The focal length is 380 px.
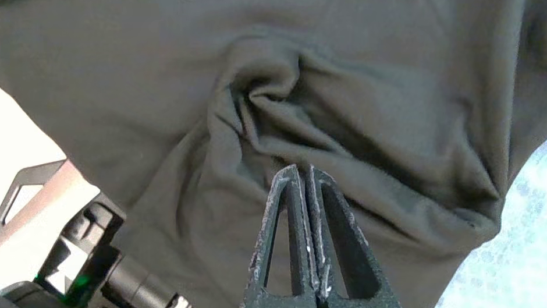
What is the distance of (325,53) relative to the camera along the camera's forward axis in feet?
0.67

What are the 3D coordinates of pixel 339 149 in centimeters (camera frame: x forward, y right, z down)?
(20.4, 3.6, -0.2)

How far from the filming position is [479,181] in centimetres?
19.6

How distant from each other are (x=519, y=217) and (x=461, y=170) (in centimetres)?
4.6

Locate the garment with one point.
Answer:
(340, 71)

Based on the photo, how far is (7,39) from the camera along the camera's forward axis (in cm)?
21.4

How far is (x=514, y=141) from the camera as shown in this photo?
195 millimetres

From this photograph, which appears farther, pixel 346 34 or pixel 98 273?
pixel 98 273

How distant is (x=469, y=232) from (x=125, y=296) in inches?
24.85

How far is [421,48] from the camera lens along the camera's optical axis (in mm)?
199

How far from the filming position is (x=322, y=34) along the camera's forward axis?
202mm

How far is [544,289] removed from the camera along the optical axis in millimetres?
206

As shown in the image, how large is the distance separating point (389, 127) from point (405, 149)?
1.5 centimetres

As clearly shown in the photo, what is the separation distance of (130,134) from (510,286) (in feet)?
0.76

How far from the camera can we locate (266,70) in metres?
0.19

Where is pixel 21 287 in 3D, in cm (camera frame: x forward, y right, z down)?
(41.0, -28.7, 15.1)
